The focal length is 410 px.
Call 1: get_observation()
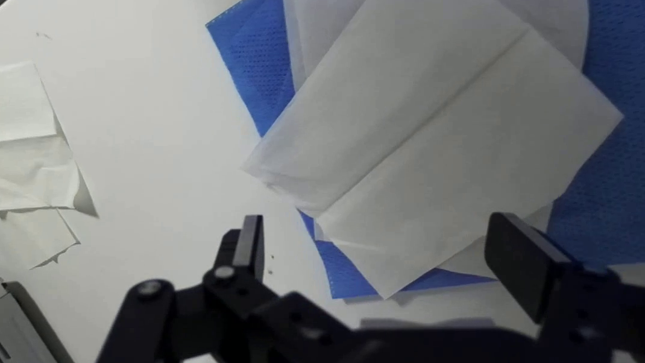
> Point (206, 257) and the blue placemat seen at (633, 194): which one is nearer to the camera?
The blue placemat seen at (633, 194), it seems.
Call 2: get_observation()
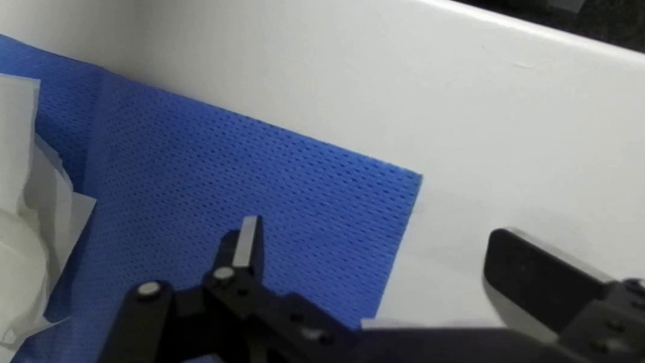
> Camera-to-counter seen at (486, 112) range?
About 153 mm.
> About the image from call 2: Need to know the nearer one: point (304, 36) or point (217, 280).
Point (217, 280) is nearer.
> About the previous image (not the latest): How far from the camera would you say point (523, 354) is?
It's 79 mm away.
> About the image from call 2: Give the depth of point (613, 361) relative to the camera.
The depth is 81 mm.
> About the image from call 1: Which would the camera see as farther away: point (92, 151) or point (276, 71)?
I think point (92, 151).
